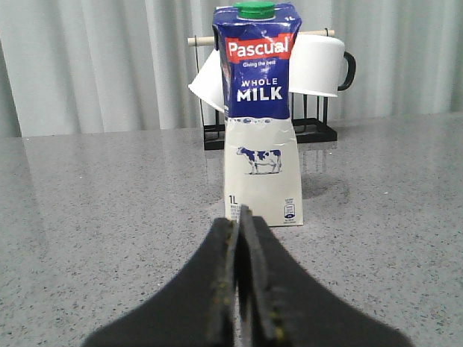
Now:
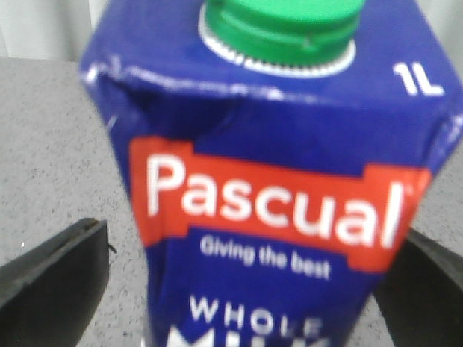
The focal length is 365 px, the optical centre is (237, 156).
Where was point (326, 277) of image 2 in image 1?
[274, 63]
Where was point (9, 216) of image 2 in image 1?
[136, 181]
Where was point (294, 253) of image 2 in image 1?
[266, 60]
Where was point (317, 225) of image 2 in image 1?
[270, 51]
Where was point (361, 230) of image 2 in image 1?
[280, 48]
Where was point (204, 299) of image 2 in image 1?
[245, 80]
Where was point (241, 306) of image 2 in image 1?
[255, 79]
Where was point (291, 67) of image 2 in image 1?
[258, 19]
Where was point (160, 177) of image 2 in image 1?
[231, 48]
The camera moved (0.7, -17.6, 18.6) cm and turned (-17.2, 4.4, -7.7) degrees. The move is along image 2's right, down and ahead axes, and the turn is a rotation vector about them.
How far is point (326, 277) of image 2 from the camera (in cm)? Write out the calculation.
Match in image 1: (274, 63)
Lens distortion: small
With the camera's turn undone = (274, 63) rotated by (17.2, -4.4, 7.7) degrees = (270, -61)
Parallax in y = -61 - 277 = -338 px
Pixels from centre = -61 - 156 = -217 px
Depth = (focal length * move down - pixels from centre * move ahead) / parallax = (365 * (-17.6) - (-217) * 18.6) / (-338) = (-6424 - (-4036.2)) / (-338) = -2387.8 / (-338) = 7.1 cm
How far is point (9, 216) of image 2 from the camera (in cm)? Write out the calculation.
Match in image 1: (136, 181)
Lens distortion: small
With the camera's turn undone = (136, 181) rotated by (17.2, -4.4, 7.7) degrees = (106, 53)
Parallax in y = 53 - 216 = -163 px
Pixels from centre = 53 - 156 = -103 px
Depth = (focal length * move down - pixels from centre * move ahead) / parallax = (365 * (-17.6) - (-103) * 18.6) / (-163) = (-6424 - (-1915.8)) / (-163) = -4508.2 / (-163) = 27.7 cm
